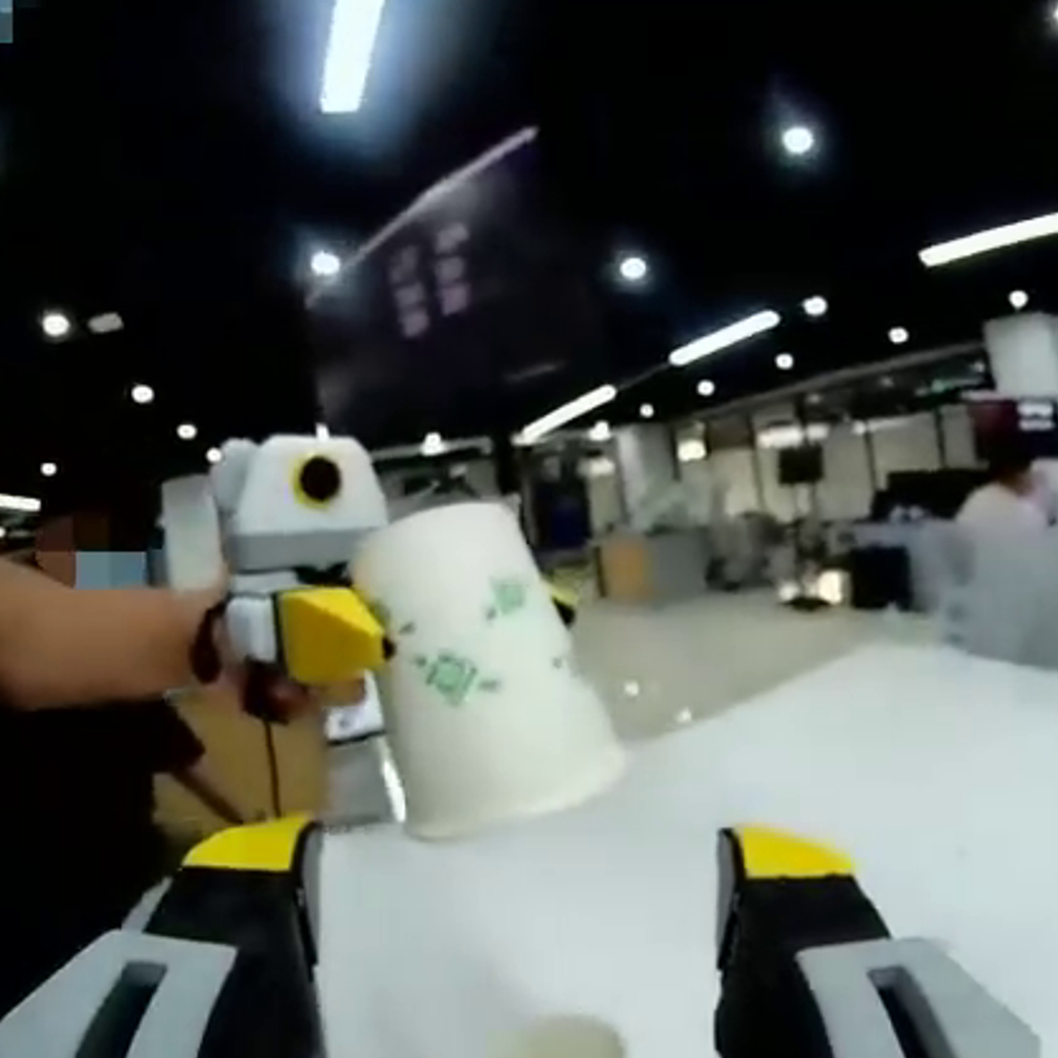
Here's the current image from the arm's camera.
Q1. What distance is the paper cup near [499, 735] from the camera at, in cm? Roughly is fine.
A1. Depth: 13 cm.

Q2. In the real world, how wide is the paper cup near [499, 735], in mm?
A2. I'd put it at 53 mm.

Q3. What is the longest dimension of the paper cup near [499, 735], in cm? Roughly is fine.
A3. It measures roughly 8 cm.

